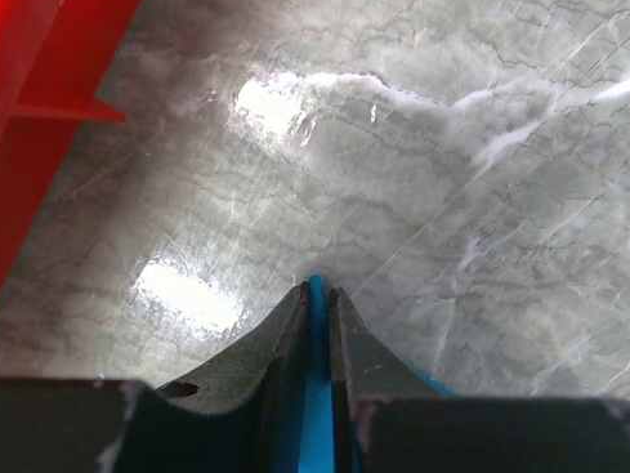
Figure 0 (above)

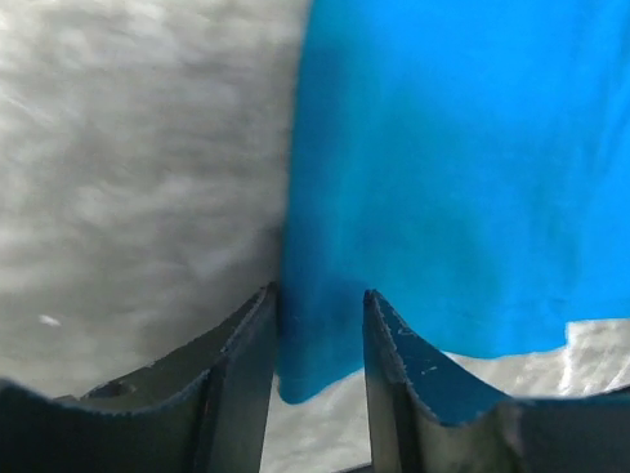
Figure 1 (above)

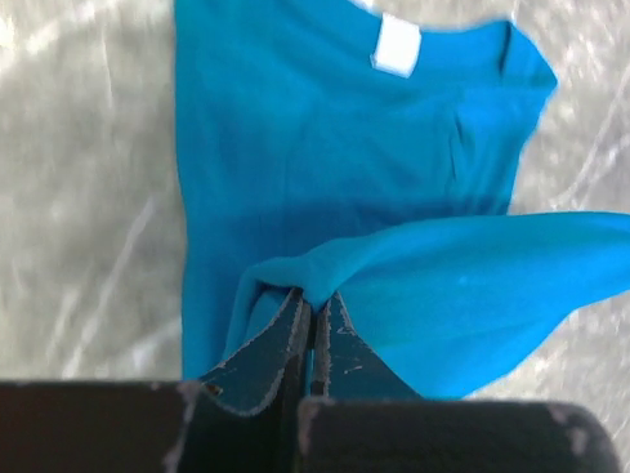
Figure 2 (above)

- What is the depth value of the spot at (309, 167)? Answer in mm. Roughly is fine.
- 257 millimeters
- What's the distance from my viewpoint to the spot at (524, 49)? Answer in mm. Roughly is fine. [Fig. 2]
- 309 millimeters
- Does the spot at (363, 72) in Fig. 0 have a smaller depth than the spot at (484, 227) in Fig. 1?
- Yes
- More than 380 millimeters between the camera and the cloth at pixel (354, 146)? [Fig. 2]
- No
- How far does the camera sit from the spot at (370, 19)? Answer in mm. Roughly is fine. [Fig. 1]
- 134 millimeters
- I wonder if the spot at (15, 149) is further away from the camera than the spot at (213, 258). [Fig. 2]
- No
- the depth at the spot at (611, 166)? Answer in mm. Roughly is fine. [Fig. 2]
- 404 millimeters
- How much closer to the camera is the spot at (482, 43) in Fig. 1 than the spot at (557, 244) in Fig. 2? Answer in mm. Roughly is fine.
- 69 millimeters
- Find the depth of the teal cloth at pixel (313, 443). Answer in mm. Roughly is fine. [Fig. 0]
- 154 millimeters
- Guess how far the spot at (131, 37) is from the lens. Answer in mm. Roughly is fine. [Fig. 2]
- 208 millimeters
